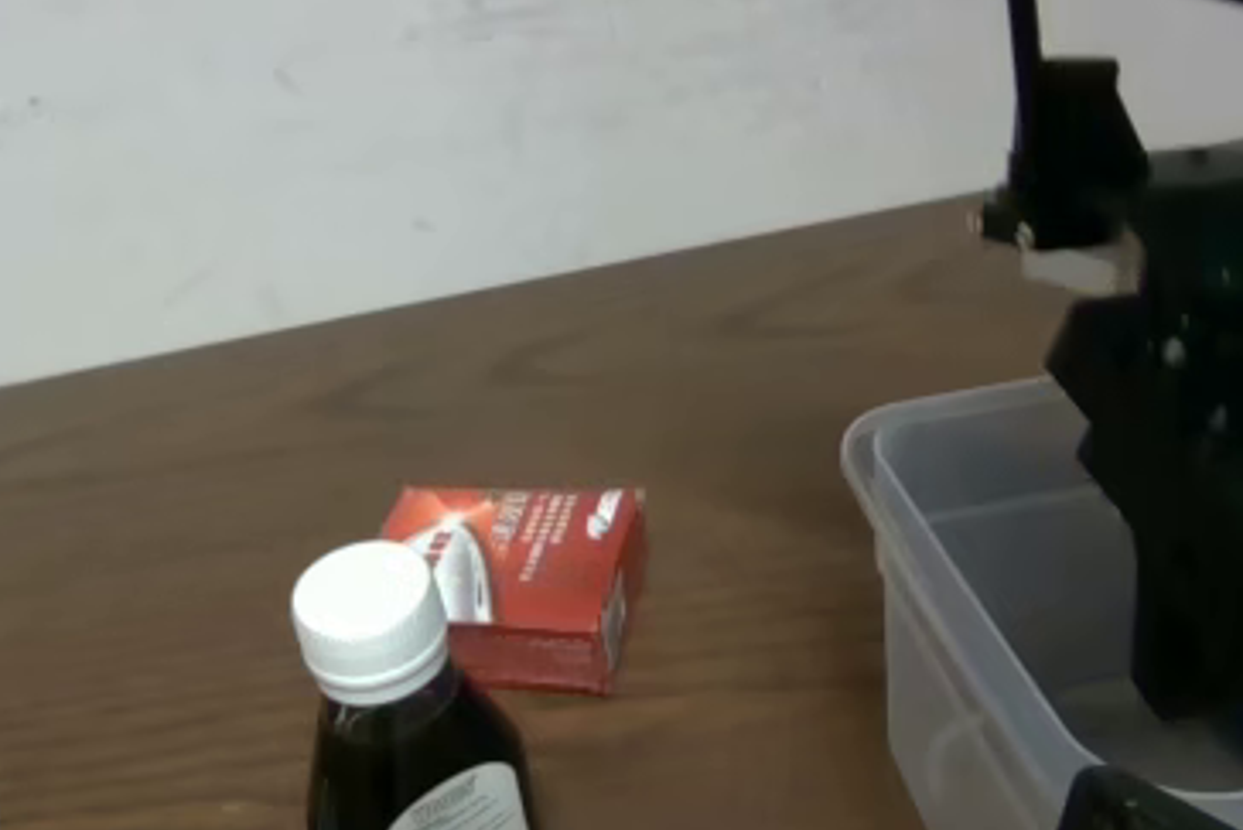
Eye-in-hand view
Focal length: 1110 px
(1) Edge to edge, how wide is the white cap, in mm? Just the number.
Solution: 29
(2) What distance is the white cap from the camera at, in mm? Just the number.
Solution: 221
